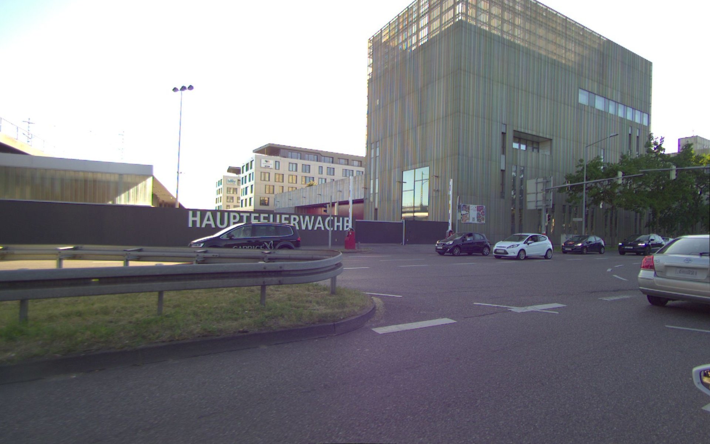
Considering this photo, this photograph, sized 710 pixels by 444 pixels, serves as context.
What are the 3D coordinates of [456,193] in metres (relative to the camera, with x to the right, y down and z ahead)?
(8.41, -2.55, 30.92)

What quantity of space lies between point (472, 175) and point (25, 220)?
114 ft

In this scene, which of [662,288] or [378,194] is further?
[378,194]

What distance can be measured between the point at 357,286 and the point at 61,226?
68.3 ft

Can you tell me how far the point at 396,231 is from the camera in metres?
33.3

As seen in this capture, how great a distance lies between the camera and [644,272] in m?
6.62

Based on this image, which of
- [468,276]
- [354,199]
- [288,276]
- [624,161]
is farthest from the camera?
[354,199]

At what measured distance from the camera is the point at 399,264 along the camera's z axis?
46.6 feet

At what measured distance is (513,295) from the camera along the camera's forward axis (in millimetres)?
7732

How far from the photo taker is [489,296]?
750cm

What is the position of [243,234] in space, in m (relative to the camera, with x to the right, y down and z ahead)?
(-4.77, 0.41, 15.14)

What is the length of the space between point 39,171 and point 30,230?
10.3 ft

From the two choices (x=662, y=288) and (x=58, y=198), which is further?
(x=58, y=198)

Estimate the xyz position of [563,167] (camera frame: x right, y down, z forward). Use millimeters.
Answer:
(25544, -6870, 45260)

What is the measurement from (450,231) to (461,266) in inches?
659

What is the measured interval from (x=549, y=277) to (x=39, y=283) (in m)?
11.7

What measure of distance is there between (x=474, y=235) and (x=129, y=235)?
21872mm

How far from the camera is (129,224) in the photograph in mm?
22303

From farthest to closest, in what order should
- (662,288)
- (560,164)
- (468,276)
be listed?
1. (560,164)
2. (468,276)
3. (662,288)

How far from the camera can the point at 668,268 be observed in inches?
248

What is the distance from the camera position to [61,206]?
813 inches

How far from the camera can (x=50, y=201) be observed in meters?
20.4

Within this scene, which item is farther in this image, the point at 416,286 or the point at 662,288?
the point at 416,286
